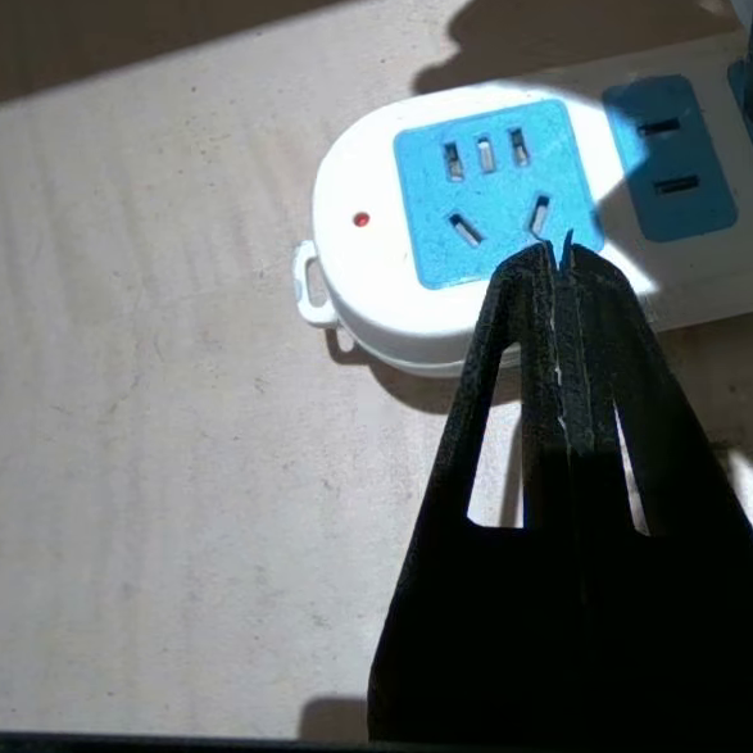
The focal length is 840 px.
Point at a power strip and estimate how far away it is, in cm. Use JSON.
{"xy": [482, 216], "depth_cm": 15.4}
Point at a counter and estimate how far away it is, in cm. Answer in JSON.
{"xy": [45, 408], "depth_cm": 20.8}
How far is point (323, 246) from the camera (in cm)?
15.8
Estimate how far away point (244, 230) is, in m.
0.218
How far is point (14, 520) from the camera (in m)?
0.199
